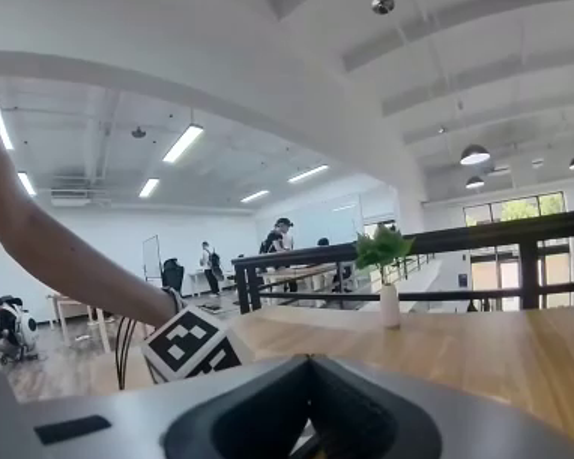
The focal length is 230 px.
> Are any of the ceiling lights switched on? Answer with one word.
Yes
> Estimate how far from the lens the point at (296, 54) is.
About 225 centimeters
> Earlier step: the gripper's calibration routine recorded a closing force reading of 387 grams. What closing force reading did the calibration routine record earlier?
The calibration routine recorded a closing force reading of 387 grams.
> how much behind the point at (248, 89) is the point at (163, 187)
About 359 centimeters
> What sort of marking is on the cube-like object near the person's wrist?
It has a bold black-and-white pattern of blocky squares, like a printed tracking code.
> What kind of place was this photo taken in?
It was taken in a bright, open indoor workspace with white walls, tables and several people in the background.
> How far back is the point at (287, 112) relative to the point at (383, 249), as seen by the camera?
About 146 centimeters
